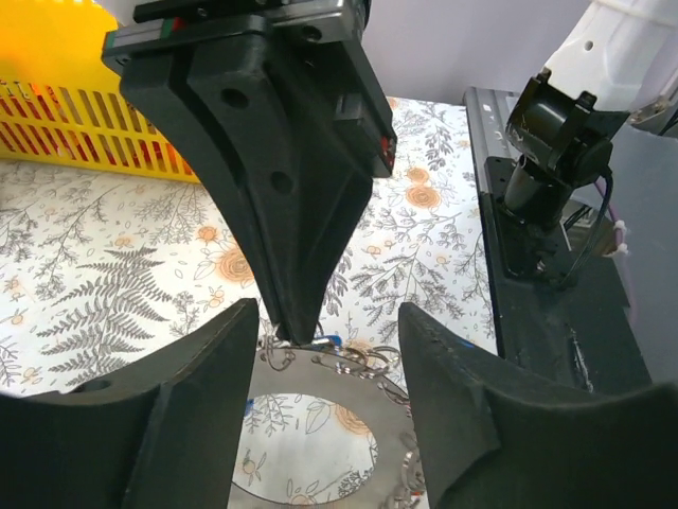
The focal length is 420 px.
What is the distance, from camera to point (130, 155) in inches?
17.12

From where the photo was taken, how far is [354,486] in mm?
271

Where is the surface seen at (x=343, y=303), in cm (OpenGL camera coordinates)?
(1.2, -4.0, -36.9)

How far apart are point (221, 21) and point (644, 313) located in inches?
17.13

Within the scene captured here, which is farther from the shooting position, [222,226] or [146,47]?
[222,226]

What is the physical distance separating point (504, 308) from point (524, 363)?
0.185ft

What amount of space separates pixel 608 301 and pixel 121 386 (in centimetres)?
43.5

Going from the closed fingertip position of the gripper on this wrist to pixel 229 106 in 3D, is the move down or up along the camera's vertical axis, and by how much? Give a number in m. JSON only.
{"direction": "up", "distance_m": 0.061}

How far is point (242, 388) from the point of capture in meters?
0.127

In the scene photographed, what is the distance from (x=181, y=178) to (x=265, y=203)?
345mm

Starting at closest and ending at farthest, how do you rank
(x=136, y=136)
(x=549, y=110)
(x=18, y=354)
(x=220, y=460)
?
(x=220, y=460) → (x=18, y=354) → (x=549, y=110) → (x=136, y=136)

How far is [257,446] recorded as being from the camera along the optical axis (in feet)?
0.934

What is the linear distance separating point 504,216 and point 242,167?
374mm

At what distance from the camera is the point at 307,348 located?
7.37 inches

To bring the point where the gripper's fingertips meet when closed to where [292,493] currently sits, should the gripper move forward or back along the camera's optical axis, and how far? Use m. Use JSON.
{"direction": "forward", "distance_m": 0.117}

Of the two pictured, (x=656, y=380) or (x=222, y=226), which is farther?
(x=222, y=226)

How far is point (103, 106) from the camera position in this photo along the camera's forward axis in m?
0.393

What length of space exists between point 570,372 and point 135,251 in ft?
1.315

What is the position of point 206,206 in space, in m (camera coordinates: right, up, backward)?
(-0.133, 0.056, -0.445)

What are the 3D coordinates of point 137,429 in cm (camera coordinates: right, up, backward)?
(-2.8, -2.4, -5.9)

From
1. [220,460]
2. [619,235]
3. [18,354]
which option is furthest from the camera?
[619,235]

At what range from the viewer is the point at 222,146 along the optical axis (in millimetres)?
138

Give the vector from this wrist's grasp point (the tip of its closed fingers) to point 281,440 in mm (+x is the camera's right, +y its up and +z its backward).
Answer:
(-33, -109, -139)

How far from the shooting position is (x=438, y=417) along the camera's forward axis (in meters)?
0.095

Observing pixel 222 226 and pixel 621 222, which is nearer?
pixel 222 226

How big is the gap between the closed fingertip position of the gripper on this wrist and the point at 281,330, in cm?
4.0

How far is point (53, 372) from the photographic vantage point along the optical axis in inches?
12.24
